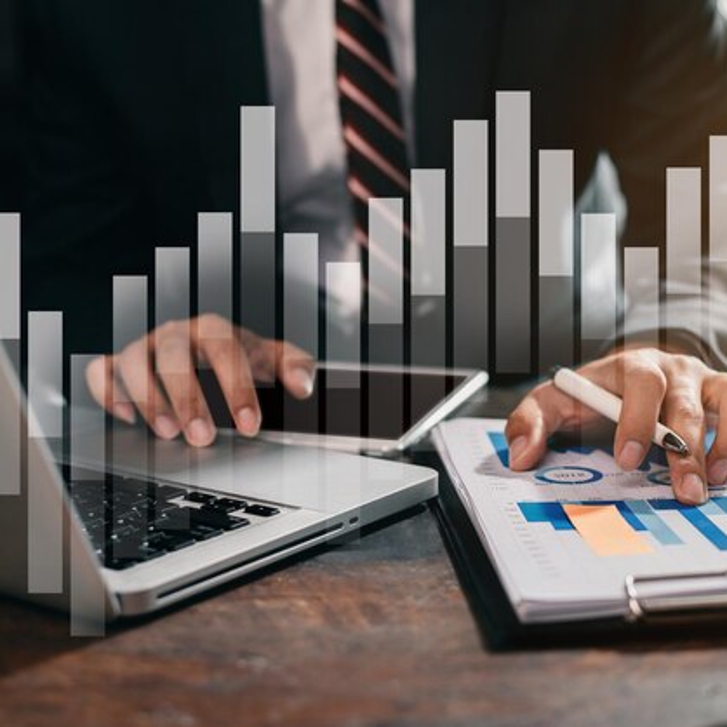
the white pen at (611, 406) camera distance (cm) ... 84.2
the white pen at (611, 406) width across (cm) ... 1.3
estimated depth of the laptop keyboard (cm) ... 74.9
